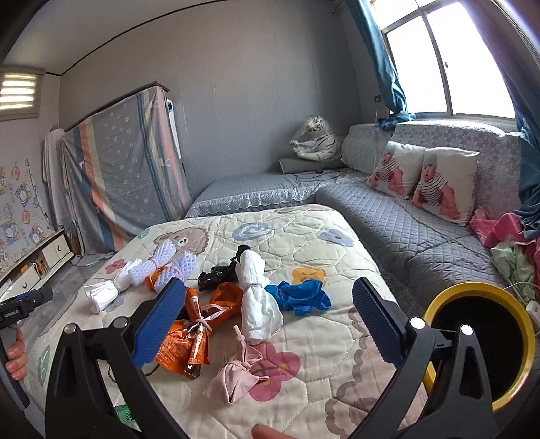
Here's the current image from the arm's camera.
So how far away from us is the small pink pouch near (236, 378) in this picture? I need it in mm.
Roughly 161 millimetres
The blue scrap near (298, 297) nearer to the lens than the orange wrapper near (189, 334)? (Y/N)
N
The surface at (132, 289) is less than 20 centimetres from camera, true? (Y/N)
N
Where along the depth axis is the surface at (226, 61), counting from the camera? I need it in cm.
Roughly 188.6 centimetres
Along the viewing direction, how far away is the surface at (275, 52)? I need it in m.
Roughly 1.898 metres
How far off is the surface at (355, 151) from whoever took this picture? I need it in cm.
Roughly 189.6 centimetres
